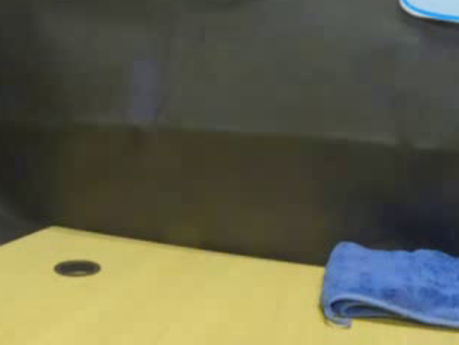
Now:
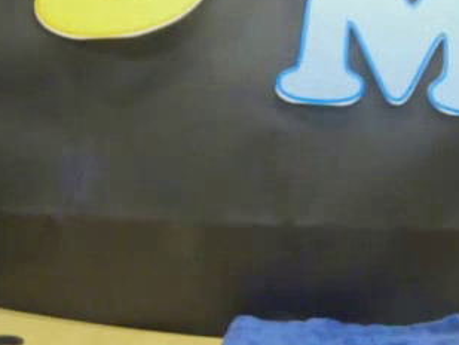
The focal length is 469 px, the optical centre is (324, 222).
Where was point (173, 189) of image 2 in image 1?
[281, 103]
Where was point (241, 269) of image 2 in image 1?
[350, 194]
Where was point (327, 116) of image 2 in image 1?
[453, 35]
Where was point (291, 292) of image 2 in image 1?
[402, 222]
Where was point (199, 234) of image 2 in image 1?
[308, 153]
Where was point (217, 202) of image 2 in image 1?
[330, 119]
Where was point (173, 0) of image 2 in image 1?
out of view
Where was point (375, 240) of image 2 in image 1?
out of view
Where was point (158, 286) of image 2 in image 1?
[255, 208]
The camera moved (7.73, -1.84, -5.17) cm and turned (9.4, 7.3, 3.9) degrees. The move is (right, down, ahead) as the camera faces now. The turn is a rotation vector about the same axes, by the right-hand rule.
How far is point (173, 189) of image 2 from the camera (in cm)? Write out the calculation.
Same point in image 1: (281, 103)
Lens distortion: too large to triangulate
Depth ≈ 65.8 cm
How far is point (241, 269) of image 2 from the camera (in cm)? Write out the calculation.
Same point in image 1: (350, 194)
Lens distortion: too large to triangulate
Depth ≈ 68.2 cm
